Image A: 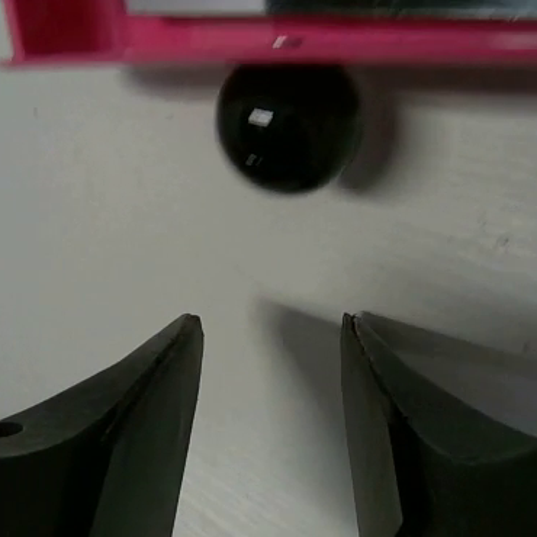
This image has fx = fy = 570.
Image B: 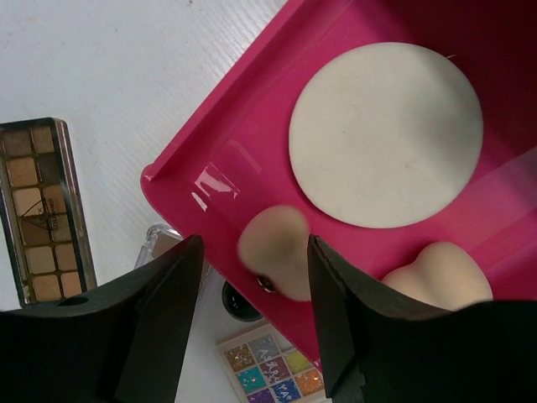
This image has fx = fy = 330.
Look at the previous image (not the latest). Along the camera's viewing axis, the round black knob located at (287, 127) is 106 mm out.
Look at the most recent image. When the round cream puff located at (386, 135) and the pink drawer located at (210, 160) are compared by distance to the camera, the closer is the round cream puff.
